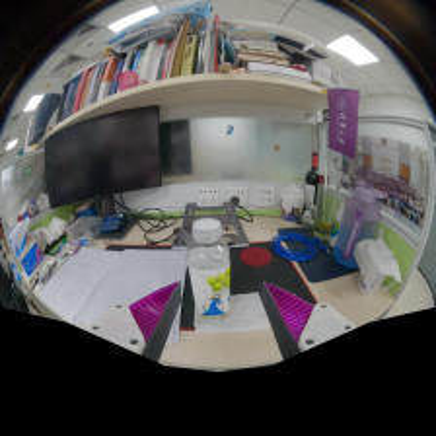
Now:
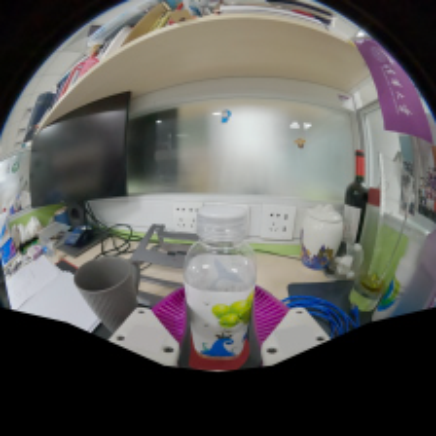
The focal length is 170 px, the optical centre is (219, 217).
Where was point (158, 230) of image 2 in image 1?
[192, 207]
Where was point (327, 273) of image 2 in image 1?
[298, 223]
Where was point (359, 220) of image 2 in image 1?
[314, 192]
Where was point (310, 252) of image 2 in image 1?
[286, 210]
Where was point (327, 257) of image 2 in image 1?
[297, 213]
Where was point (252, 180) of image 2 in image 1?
[247, 170]
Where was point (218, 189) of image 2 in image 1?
[226, 177]
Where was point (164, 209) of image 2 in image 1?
[190, 193]
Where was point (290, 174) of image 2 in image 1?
[271, 166]
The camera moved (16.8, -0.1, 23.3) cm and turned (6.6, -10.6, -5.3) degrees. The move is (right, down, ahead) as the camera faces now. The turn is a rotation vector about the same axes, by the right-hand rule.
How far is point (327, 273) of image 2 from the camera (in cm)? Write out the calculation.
In image 1: (298, 223)
Lens distortion: too large to triangulate
Depth ~ 30.8 cm
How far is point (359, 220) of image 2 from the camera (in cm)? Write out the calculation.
In image 1: (314, 192)
Lens distortion: too large to triangulate
Depth ~ 28.5 cm
